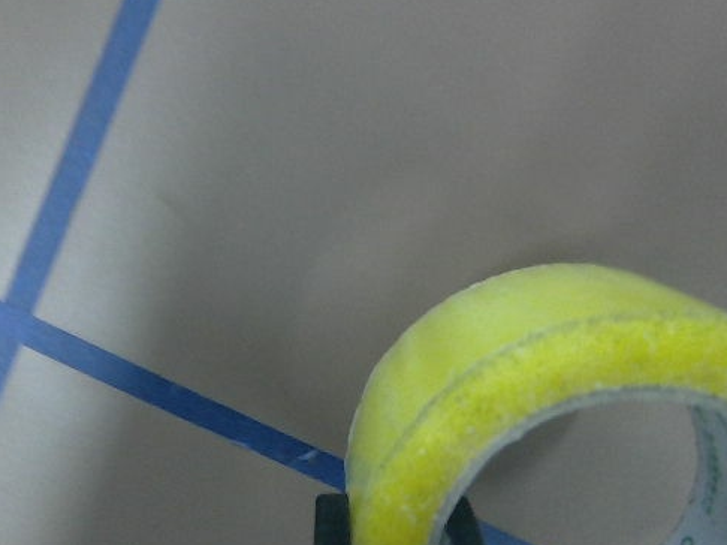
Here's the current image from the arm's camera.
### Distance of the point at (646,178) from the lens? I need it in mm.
214

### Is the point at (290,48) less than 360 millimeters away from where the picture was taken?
yes

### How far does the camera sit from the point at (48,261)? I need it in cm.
21.1

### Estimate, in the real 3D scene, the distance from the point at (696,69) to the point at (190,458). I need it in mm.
196

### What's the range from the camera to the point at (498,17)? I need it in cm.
20.6

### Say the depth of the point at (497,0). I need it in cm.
20.5

